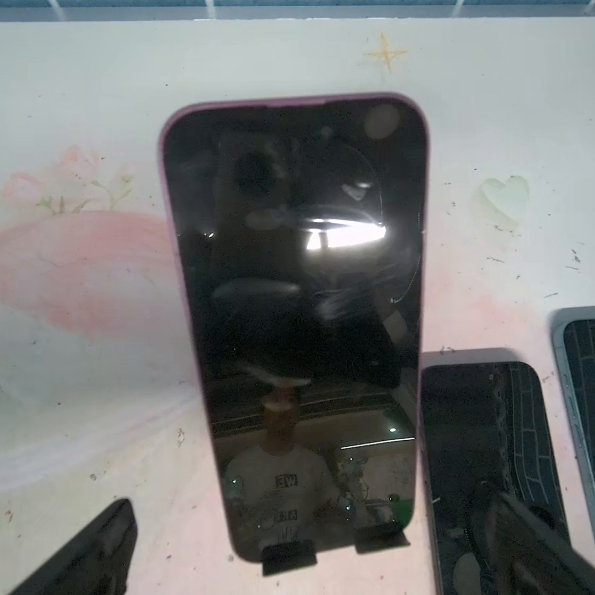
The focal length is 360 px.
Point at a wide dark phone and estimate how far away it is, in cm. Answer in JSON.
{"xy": [296, 181], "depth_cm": 9.4}
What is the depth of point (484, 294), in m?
0.228
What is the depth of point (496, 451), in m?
0.199
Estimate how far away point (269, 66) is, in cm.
26.6
